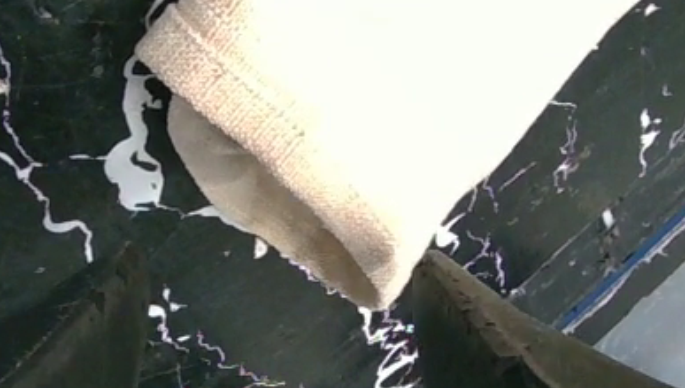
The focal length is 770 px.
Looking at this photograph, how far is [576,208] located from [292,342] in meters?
0.134

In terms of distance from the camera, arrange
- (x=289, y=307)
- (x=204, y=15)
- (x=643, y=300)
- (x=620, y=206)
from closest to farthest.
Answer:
(x=204, y=15) → (x=289, y=307) → (x=620, y=206) → (x=643, y=300)

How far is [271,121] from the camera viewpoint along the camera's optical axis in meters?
0.136

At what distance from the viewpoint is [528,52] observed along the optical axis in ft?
0.567

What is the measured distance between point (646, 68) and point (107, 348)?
22.6 cm

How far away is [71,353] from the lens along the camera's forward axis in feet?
0.315

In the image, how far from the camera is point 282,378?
0.813ft

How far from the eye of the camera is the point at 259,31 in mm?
128

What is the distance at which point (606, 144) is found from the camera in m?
0.291

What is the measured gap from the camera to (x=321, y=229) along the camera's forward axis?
180 millimetres

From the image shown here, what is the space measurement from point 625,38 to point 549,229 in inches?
3.29

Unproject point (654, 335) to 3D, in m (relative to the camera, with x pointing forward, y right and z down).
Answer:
(0.498, 0.195, 0.089)

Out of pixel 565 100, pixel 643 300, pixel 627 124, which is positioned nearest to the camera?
pixel 565 100

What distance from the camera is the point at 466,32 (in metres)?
0.157

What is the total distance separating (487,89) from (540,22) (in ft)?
0.062

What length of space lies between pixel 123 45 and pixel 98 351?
0.059 m

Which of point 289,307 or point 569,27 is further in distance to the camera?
point 289,307

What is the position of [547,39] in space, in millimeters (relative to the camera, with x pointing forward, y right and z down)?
(175, 46, -35)

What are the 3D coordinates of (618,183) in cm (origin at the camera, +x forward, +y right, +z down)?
(31.9, 11.2, -0.5)

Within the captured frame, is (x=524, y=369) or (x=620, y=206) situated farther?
(x=620, y=206)

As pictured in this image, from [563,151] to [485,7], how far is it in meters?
0.129

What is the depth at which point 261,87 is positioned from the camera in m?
0.133

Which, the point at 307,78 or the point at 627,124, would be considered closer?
the point at 307,78
